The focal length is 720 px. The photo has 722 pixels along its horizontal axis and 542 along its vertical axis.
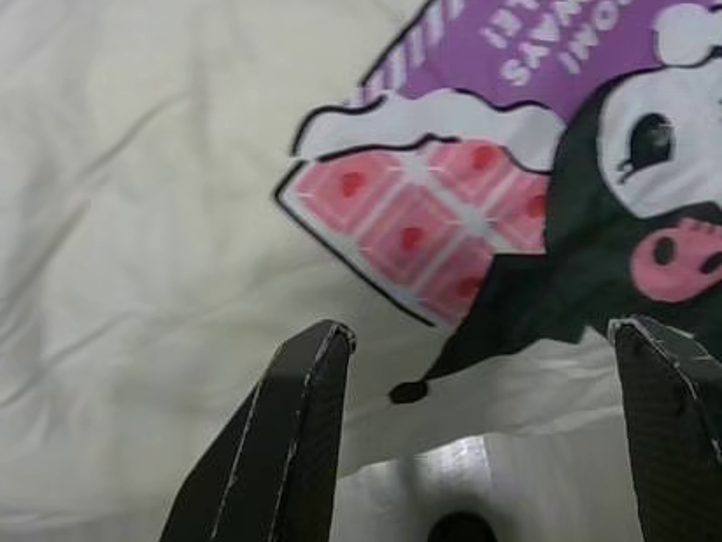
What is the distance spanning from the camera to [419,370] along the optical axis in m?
0.296

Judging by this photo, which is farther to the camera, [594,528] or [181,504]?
[594,528]

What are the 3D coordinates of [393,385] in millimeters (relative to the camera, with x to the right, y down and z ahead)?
(14, 48, 301)

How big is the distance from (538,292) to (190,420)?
142 millimetres

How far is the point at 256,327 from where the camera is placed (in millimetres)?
274

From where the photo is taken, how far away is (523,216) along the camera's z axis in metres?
0.255

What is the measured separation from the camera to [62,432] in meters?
0.277

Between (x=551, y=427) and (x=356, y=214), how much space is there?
0.171m

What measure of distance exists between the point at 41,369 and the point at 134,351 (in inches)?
1.27

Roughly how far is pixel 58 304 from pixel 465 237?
148 millimetres

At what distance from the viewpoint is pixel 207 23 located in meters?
0.248

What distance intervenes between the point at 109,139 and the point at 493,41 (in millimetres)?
136

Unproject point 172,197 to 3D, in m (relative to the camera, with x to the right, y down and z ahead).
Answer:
(-0.065, -0.026, 0.260)

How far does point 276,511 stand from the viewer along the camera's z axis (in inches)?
2.88

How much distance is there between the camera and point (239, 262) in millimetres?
270

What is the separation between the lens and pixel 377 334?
0.276 meters

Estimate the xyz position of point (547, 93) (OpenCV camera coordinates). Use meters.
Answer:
(0.066, -0.063, 0.251)

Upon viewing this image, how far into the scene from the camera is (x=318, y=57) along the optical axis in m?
0.249

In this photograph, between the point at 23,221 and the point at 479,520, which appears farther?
the point at 479,520

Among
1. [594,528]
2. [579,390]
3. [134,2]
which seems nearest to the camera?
[134,2]

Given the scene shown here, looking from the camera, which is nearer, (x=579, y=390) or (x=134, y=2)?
(x=134, y=2)

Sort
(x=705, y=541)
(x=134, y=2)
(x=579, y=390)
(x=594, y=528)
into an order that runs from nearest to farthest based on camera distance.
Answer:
(x=705, y=541)
(x=134, y=2)
(x=579, y=390)
(x=594, y=528)

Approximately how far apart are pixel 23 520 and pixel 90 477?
38mm
